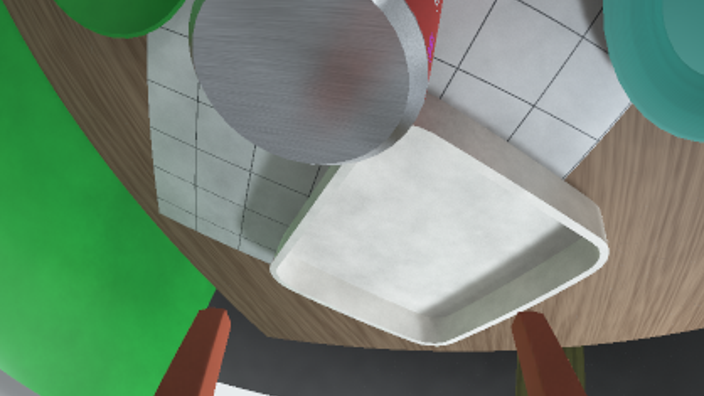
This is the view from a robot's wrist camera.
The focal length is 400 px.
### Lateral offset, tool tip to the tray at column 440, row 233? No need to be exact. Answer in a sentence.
Relative to the jaws, the side-to-side position of the tray at column 440, row 233 is 0.05 meters right.

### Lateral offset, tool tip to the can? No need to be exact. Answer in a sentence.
Relative to the jaws, the side-to-side position of the can is 0.01 meters left.

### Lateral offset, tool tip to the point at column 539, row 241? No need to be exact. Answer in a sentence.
Relative to the jaws, the side-to-side position of the point at column 539, row 241 is 0.13 meters right.

